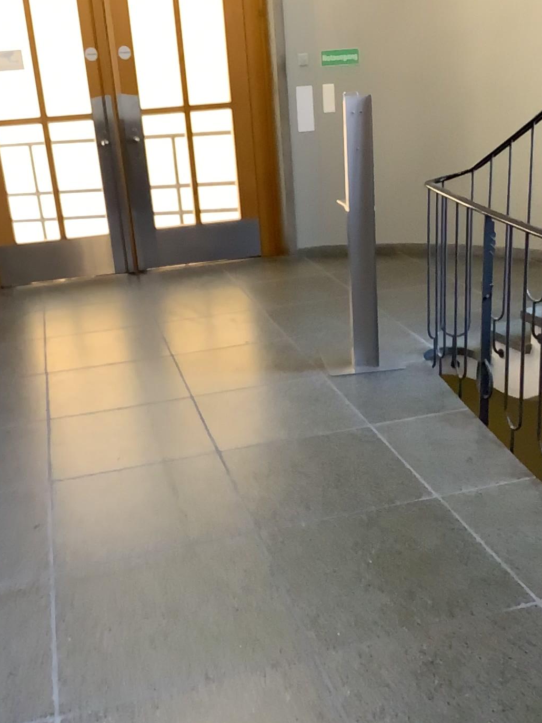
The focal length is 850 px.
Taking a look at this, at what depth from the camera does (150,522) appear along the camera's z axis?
3052mm

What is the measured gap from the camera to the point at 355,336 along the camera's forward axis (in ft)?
14.2

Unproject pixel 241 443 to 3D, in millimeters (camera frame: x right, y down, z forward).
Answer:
(-127, 349, 3631)

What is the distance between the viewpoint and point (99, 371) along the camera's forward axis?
4588mm

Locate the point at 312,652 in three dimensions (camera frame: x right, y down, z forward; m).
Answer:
(0.11, 0.80, 2.32)

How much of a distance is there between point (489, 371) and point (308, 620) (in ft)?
5.05

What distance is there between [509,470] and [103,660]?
1676 millimetres

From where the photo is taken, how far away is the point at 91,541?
2.94 metres

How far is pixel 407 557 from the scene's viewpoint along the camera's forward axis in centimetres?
272

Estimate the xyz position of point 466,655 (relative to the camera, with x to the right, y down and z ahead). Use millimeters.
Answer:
(525, 792, 2261)

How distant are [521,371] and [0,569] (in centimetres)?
206

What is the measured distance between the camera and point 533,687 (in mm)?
2133

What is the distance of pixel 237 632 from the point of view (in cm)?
243

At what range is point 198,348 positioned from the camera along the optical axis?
4841mm

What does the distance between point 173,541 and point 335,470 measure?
0.75 m

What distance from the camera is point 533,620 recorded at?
2.38 metres
